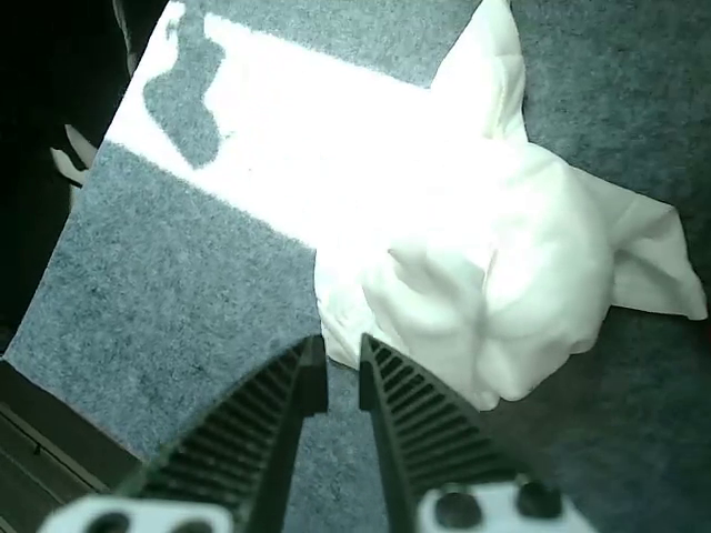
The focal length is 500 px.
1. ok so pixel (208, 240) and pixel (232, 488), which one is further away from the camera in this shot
pixel (208, 240)
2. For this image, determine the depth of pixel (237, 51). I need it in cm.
36.2 cm
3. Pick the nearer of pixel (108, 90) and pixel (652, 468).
pixel (652, 468)
